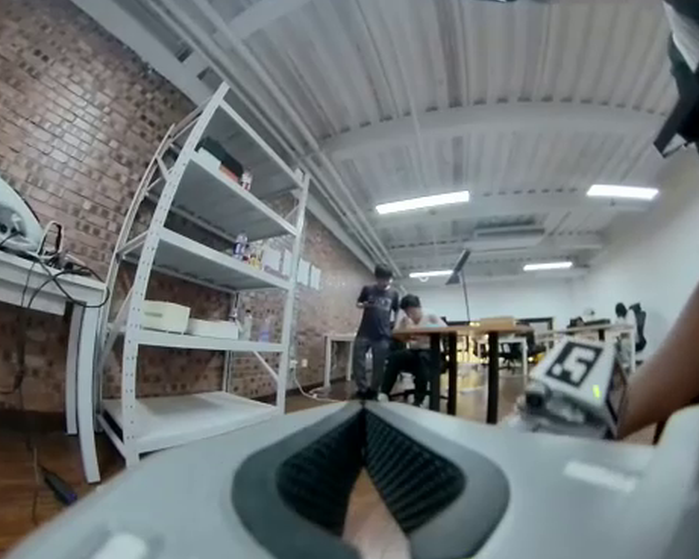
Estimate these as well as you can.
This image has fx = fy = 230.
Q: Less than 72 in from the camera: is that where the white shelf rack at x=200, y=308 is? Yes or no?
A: yes
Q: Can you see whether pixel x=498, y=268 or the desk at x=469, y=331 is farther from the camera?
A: Pixel x=498, y=268 is more distant.
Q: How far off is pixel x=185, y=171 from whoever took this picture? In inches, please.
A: It's about 37 in away.
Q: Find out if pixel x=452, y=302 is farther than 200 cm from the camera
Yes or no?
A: yes
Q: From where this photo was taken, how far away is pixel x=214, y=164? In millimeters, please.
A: Pixel x=214, y=164 sits about 1006 mm away.
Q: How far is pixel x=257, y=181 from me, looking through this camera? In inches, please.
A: Somewhere near 65 in.
